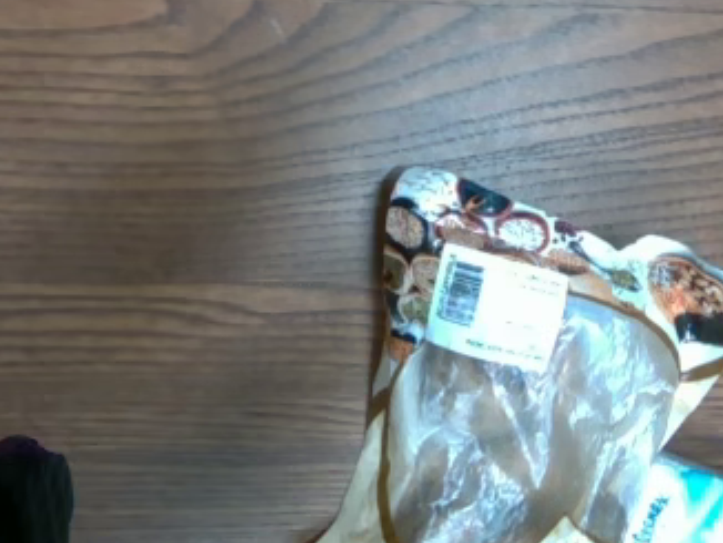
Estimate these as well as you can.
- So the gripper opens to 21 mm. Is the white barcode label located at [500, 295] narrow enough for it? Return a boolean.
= False
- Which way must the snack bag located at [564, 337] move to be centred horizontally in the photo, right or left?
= left
